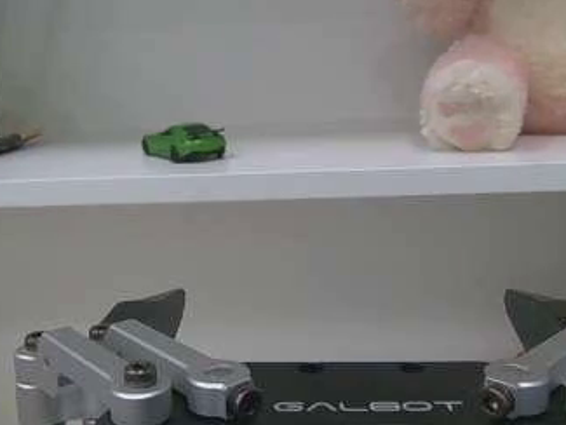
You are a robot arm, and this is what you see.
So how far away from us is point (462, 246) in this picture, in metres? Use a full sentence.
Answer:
Seen from the camera, point (462, 246) lies at a depth of 0.669m.
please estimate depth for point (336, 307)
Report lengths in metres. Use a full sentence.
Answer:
In camera coordinates, point (336, 307) has a depth of 0.702m.
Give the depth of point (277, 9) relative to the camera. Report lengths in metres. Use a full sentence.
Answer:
Point (277, 9) is at a depth of 0.634m.
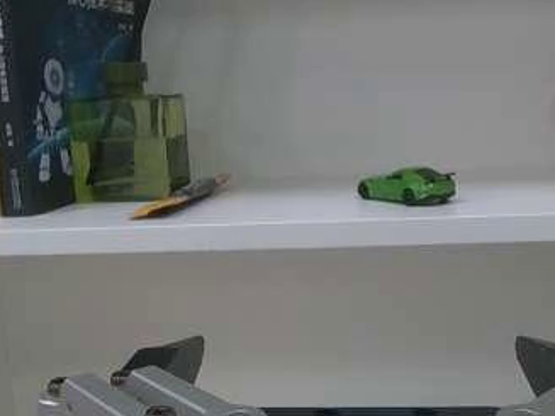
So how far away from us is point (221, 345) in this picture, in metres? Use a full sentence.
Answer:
Seen from the camera, point (221, 345) lies at a depth of 0.724m.
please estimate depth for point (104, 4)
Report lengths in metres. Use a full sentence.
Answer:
In camera coordinates, point (104, 4) has a depth of 0.617m.
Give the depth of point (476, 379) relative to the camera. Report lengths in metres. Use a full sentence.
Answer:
Point (476, 379) is at a depth of 0.680m.
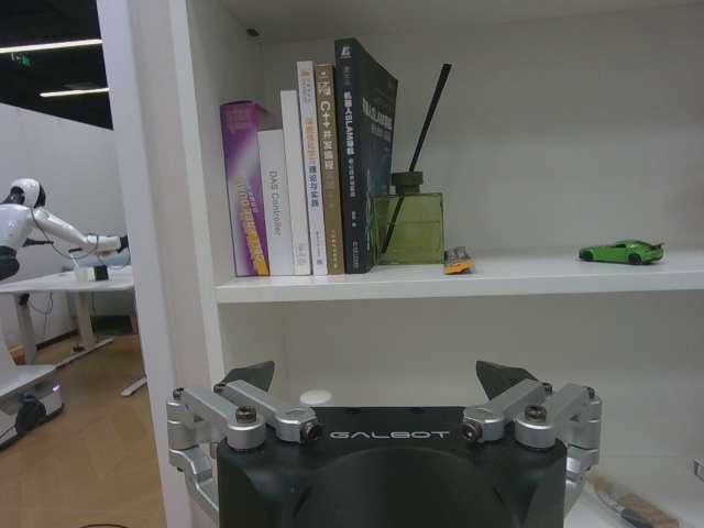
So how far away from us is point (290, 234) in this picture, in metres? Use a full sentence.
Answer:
Seen from the camera, point (290, 234) lies at a depth of 0.510m.
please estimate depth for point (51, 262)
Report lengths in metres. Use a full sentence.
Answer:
In camera coordinates, point (51, 262) has a depth of 3.721m.
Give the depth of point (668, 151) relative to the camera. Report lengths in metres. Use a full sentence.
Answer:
Point (668, 151) is at a depth of 0.610m.
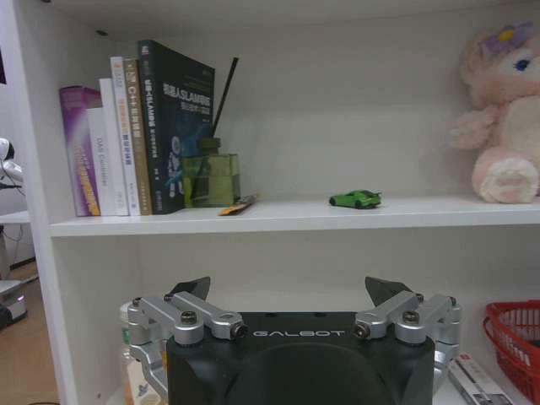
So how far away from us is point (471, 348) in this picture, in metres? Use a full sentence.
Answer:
Seen from the camera, point (471, 348) lies at a depth of 0.674m.
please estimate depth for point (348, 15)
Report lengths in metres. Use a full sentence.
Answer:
In camera coordinates, point (348, 15) has a depth of 0.585m.
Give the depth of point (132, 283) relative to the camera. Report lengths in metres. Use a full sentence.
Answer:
Point (132, 283) is at a depth of 0.704m.
